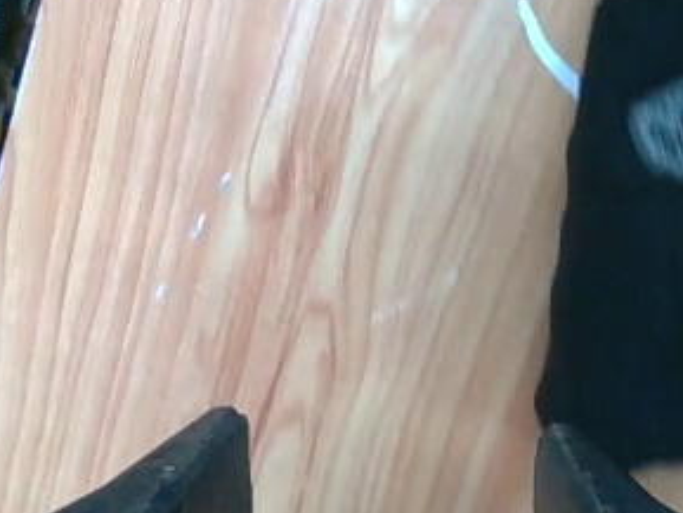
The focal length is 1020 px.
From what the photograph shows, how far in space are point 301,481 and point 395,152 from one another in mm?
76

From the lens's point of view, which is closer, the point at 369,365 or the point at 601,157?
the point at 601,157

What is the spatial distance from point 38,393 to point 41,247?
32 millimetres

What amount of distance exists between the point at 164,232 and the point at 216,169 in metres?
0.018

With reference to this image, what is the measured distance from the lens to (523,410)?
0.736 feet

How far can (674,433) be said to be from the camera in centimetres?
21.0

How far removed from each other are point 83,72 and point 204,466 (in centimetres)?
12.4

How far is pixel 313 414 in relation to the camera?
0.739 feet

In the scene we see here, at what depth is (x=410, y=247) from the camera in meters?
0.223

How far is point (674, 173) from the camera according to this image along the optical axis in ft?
0.580

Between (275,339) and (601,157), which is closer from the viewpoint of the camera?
(601,157)

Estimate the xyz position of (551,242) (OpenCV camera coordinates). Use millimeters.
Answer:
(47, -3, 223)

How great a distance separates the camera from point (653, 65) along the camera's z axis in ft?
0.605

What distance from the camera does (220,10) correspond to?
22.2 centimetres

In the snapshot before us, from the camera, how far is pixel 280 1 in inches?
8.72

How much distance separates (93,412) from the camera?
0.226 meters

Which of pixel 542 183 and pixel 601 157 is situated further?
pixel 542 183

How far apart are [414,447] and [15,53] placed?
0.121m

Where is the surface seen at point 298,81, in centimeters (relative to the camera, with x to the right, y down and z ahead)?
(-0.9, -3.7, 22.2)

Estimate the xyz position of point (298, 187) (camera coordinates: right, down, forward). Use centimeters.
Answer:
(-0.9, -1.5, 22.3)

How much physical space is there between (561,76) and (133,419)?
12.0 centimetres
